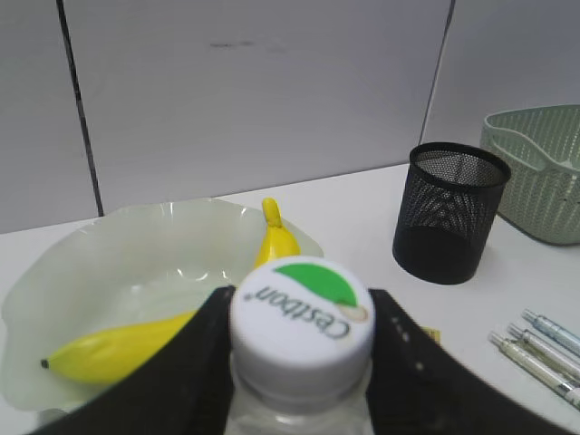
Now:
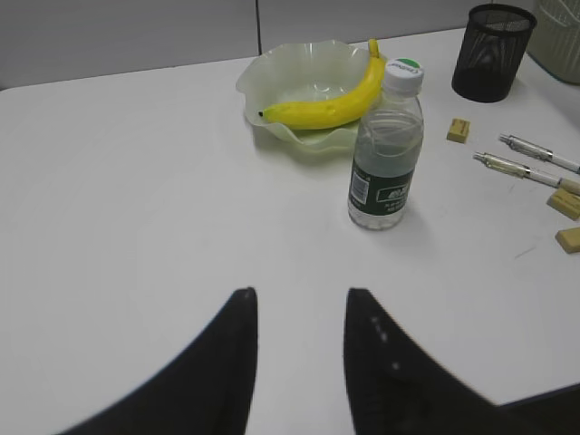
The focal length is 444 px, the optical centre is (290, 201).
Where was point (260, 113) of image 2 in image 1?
[44, 363]
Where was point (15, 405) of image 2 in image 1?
out of view
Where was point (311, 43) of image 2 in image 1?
[172, 203]
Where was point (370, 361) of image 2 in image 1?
on the gripper
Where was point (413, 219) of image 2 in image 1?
out of view
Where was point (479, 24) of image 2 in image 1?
[428, 174]
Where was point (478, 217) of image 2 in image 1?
out of view
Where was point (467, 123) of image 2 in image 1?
[436, 333]
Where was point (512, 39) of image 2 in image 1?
[479, 197]
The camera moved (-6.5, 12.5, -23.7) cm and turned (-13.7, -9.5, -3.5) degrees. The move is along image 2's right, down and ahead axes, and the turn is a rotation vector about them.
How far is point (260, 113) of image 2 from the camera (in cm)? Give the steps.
Match in image 1: (44, 363)
Lens distortion: small
Without the rotation = (44, 363) rotated by (13.7, 9.5, 3.5) degrees = (137, 232)
Shift in x = 137 - 260 = -123 px
Pixels from centre = 137 - 290 = -153 px
Depth = (focal length · move right - pixels from centre · move ahead) / shift = (444 · (-6.5) - (-153) · (-23.7)) / (-123) = (-2886 - 3626.1) / (-123) = -6512.1 / (-123) = 52.9 cm
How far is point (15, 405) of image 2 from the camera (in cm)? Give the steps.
Match in image 1: out of view, so can't triangulate
Depth ≈ 34.4 cm
